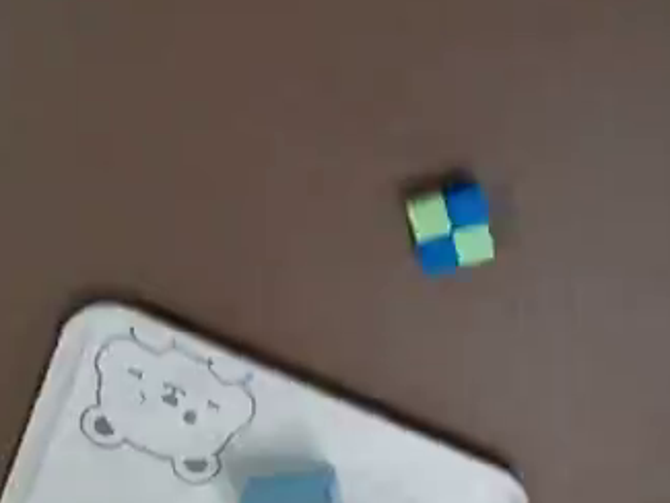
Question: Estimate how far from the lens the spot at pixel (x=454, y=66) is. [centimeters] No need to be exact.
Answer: 43 cm

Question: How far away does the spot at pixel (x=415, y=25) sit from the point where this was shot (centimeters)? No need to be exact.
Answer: 42 cm

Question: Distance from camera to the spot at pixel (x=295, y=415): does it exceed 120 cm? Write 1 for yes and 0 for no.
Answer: 0

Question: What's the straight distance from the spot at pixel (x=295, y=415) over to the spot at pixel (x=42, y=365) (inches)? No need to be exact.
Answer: 6 in

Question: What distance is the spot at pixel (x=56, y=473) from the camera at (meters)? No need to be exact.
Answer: 0.51 m

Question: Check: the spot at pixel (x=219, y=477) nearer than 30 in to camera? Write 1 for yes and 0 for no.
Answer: 1

